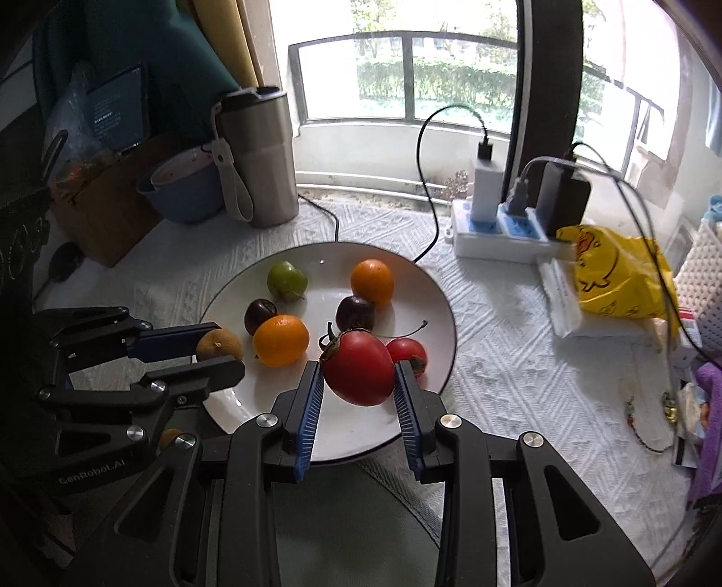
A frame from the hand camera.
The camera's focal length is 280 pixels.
Operator: If each object's y is its pixel distance from the top edge of the image, which is nearer zero, the steel mug or the green fruit at 287,280?
Robot: the steel mug
Operator: Suppose a person claims the power strip is farther from the lens than the big red tomato at 359,368. Is that person right or wrong?
Robot: right
Operator: Turn the image a quarter turn anticlockwise: which of the big red tomato at 359,368 or the steel mug is then nearer the left-hand edge?
Robot: the steel mug
Operator: Would the power strip lead if the power strip and the big red tomato at 359,368 got reeled in toward the camera together?
Robot: no
Operator: To set a sponge in the opposite half of the image from the power strip, should the robot put it in the right or left half?
Robot: left
Operator: If I poke the right side of the steel mug, as seen in the image, does it move closer to the power strip?
Robot: no
